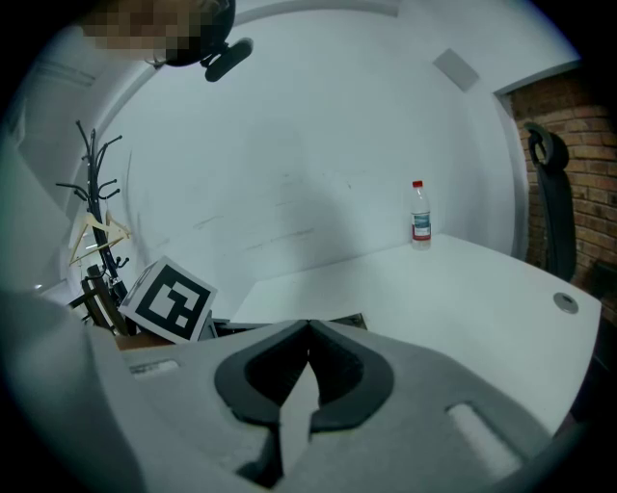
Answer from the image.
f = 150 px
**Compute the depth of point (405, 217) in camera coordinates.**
around 19.6 in

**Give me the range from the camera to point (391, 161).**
around 17.8 in

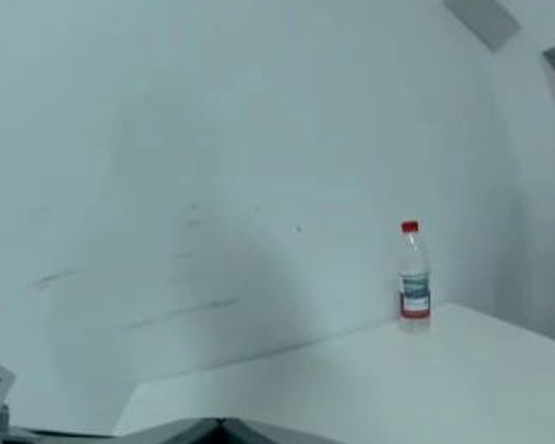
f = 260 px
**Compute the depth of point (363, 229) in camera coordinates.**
around 23.8 in

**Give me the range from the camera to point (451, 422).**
around 10.1 in

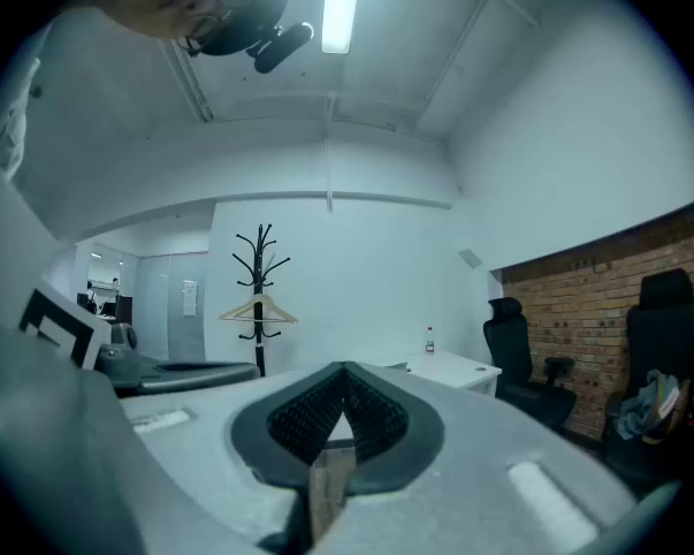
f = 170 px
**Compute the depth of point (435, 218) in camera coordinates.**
around 63.6 in

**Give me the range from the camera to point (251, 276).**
around 49.3 in

